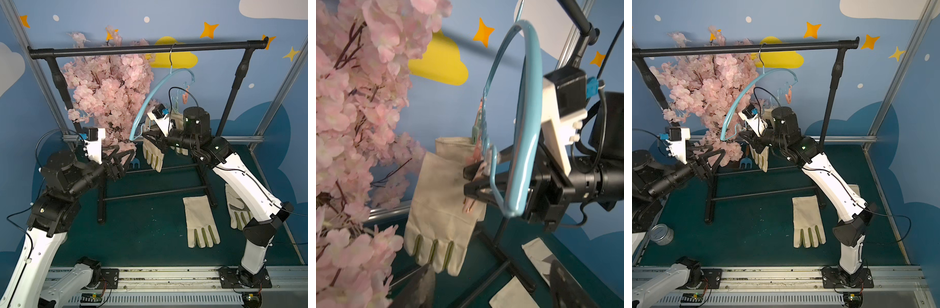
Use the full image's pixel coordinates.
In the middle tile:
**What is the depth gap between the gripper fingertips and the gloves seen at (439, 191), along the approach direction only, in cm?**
14 centimetres.

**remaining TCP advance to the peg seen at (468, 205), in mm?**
102 millimetres along the approach axis.

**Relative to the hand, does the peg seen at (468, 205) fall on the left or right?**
The answer is left.

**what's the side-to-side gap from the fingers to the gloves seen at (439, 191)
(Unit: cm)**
Roughly 7 centimetres left.

